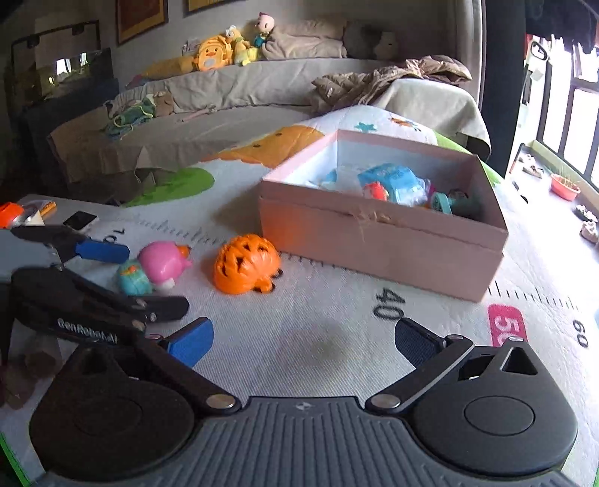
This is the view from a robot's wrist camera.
* **the orange toy @ (x=248, y=264) breadth (m):** 0.053
* **the pink egg-shaped toy @ (x=163, y=261) observed depth (m):** 0.205
* **the pink cardboard box @ (x=421, y=247) camera distance (m):** 0.188
* **true distance the pink cardboard box @ (x=421, y=247) to the pink egg-shaped toy @ (x=163, y=261) (m):** 0.198
